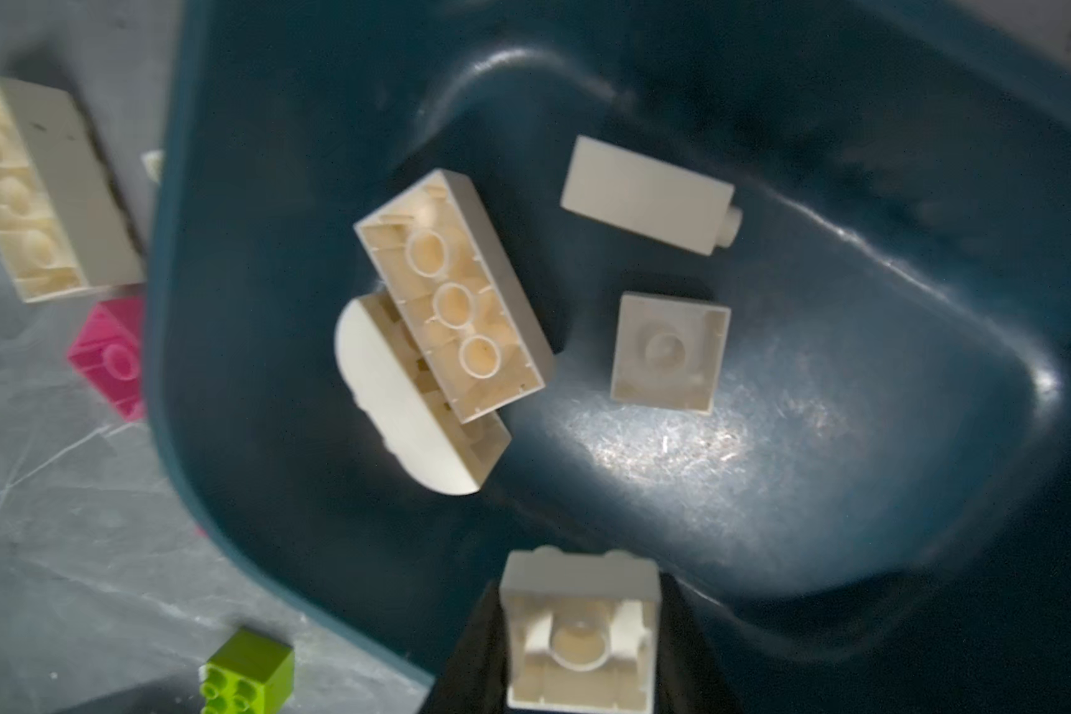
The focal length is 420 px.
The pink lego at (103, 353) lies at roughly 15.6 centimeters from the camera.
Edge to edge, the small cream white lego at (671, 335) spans 3.2 centimeters.
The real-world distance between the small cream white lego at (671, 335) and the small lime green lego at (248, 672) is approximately 25.1 centimeters.
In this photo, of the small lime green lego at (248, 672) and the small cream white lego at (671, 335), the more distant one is the small lime green lego.
